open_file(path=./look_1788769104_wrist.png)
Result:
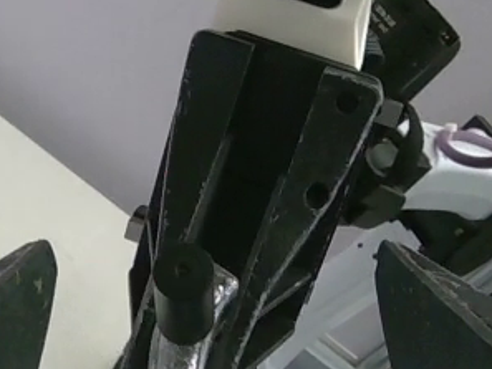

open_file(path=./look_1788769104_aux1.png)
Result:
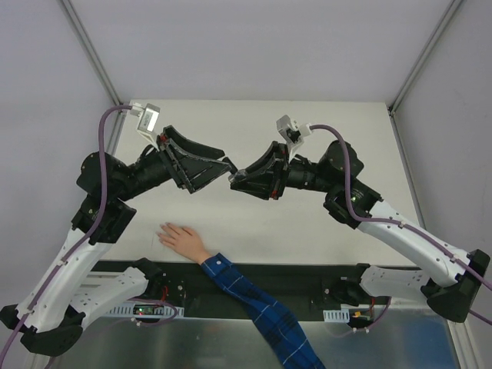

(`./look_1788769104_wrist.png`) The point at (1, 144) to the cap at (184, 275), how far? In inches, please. That's roughly 29.8in.
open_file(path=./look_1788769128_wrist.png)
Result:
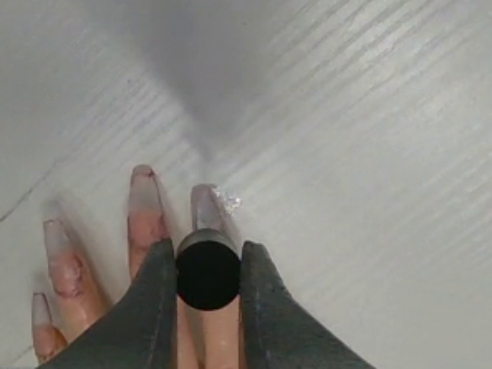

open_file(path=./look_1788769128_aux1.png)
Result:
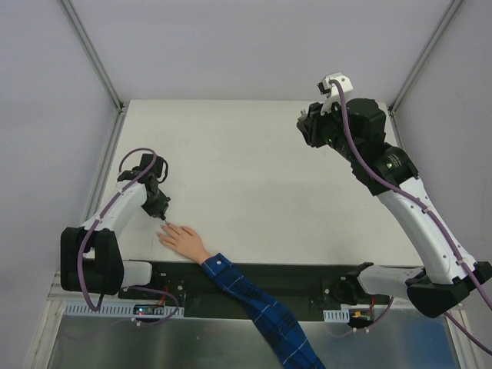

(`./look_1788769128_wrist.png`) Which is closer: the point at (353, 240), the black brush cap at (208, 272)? the black brush cap at (208, 272)
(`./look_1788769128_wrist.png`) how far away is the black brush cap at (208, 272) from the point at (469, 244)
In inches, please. The distance is about 3.6in.
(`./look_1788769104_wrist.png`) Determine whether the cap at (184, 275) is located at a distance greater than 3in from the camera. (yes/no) yes
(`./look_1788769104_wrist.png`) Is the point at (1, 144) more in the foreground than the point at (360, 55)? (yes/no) no
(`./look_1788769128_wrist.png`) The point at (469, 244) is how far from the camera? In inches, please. Around 7.7in.
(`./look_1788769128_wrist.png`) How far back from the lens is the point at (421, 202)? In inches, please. Approximately 7.4in.
